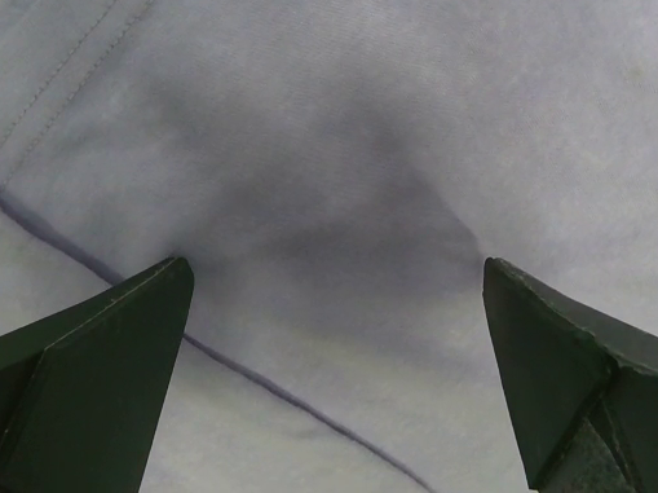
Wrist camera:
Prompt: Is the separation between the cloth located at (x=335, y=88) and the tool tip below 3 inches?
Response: Yep

